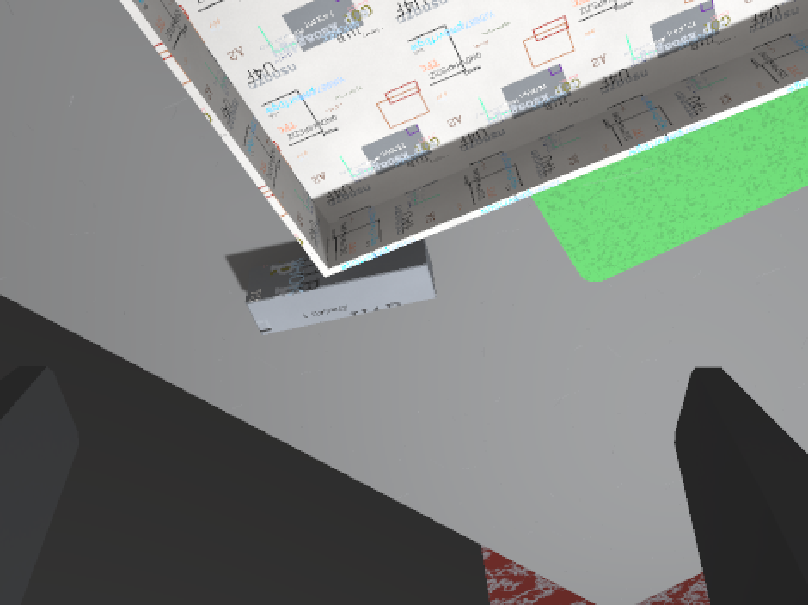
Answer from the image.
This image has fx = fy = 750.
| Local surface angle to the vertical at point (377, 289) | 90° |
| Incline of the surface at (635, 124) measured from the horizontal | 90° |
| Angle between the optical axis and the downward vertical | 44° |
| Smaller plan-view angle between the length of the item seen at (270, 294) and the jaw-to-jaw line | 11° |
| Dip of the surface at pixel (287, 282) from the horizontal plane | 90° |
